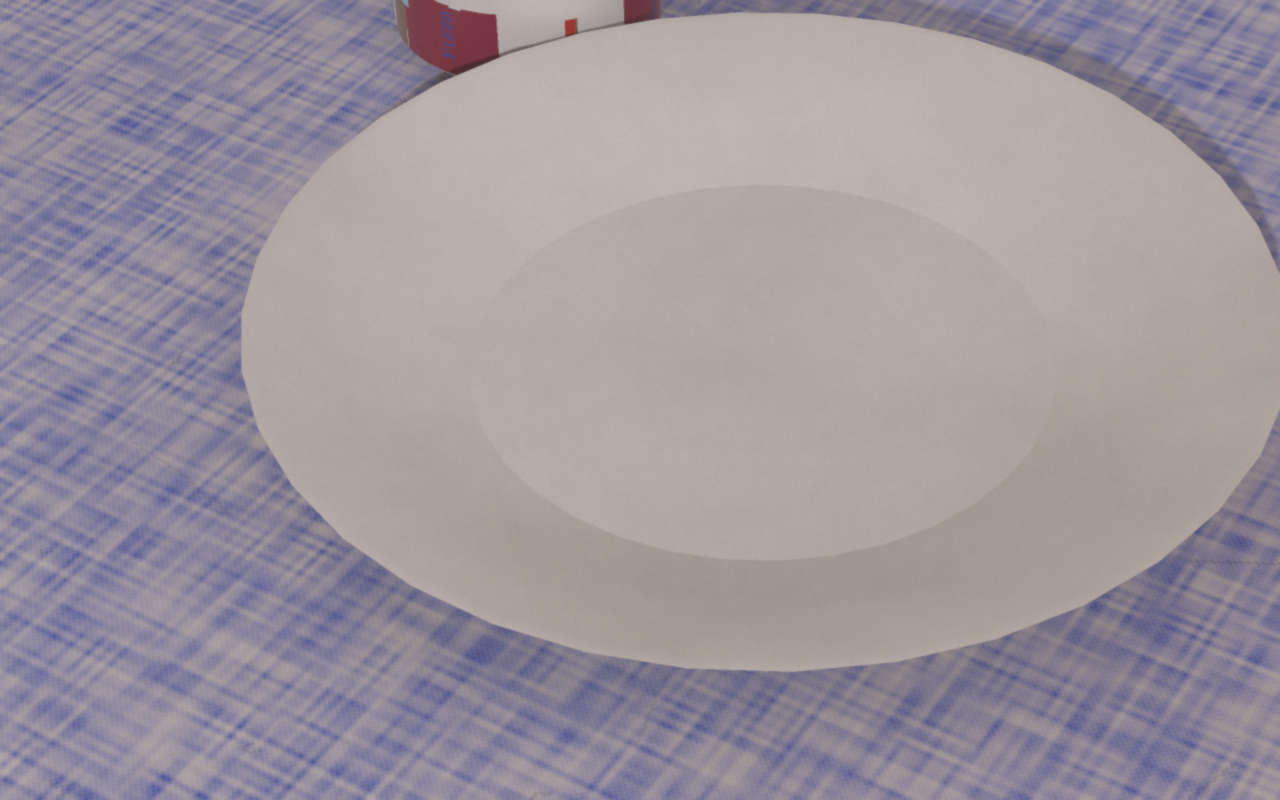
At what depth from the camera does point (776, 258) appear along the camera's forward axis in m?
0.650

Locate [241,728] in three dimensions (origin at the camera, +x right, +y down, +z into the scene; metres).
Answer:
(-0.076, 0.063, 0.549)

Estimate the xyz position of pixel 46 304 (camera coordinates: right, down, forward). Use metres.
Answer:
(-0.134, -0.022, 0.650)

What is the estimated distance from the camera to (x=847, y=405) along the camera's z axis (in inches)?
24.02

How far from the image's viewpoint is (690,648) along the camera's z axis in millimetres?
534

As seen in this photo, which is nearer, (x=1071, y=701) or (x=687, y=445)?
(x=1071, y=701)

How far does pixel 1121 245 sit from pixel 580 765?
0.185m

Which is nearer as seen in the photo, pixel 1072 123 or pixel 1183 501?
pixel 1183 501

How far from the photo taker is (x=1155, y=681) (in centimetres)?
55.2

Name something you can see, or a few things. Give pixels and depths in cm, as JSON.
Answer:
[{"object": "plate", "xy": [764, 341], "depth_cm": 62.7}]

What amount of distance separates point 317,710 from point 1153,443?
177mm

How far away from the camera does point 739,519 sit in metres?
0.584

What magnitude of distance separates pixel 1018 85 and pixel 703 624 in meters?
0.190

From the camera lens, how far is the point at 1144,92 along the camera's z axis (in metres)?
0.703

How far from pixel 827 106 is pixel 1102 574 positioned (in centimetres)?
17.5

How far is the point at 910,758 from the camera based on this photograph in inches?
21.20

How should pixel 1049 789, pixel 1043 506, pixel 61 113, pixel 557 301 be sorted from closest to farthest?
pixel 1049 789
pixel 1043 506
pixel 557 301
pixel 61 113

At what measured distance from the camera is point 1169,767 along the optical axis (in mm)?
535
